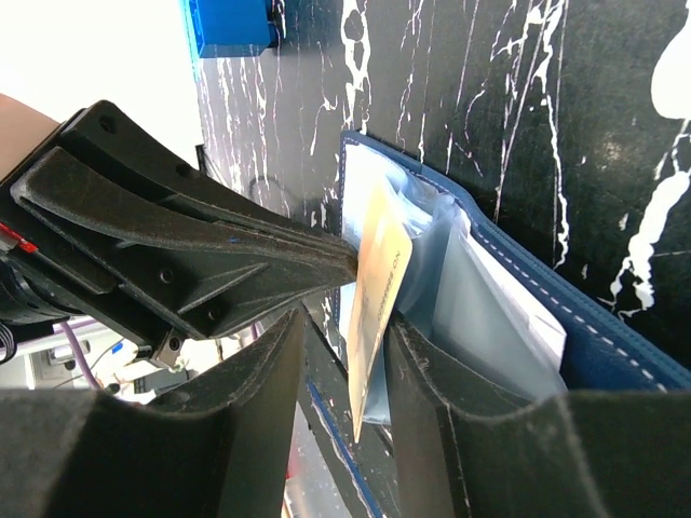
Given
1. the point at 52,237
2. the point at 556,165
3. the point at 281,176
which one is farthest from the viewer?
the point at 281,176

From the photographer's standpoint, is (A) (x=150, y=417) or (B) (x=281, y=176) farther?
(B) (x=281, y=176)

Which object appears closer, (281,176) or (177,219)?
(177,219)

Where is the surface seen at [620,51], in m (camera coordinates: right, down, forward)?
(0.050, -0.038, 0.076)

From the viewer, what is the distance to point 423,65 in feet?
0.421

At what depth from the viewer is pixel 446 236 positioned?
121 millimetres

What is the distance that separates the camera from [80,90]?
2.015 ft

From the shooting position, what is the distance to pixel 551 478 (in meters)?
0.035

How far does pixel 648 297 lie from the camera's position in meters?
0.080

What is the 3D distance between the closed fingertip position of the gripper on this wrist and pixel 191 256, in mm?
71

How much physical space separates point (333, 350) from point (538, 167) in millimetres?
211

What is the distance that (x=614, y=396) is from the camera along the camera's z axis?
3.4 centimetres

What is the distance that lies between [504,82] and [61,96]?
70.8 centimetres

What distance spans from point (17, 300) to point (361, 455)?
21.3cm

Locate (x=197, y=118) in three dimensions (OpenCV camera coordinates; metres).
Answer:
(-0.250, -0.243, 0.706)

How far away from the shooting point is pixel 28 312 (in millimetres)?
214

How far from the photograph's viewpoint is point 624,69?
76 millimetres

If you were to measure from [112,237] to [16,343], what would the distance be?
0.477ft

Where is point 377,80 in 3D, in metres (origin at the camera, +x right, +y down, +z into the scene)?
(0.011, -0.067, 0.155)

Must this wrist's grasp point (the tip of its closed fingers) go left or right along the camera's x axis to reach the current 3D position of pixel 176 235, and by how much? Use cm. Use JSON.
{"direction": "left", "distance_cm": 6.2}

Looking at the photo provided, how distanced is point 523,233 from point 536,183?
13mm

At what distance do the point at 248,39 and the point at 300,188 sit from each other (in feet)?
0.293

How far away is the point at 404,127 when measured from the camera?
0.476 ft

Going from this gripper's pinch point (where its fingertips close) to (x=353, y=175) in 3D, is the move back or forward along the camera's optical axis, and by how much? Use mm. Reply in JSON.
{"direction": "forward", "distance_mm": 28}

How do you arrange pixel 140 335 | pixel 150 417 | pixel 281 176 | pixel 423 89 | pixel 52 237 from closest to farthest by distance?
pixel 150 417, pixel 423 89, pixel 52 237, pixel 140 335, pixel 281 176

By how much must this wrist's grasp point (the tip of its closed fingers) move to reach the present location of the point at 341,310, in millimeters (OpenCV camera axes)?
(-1, 6, 82)
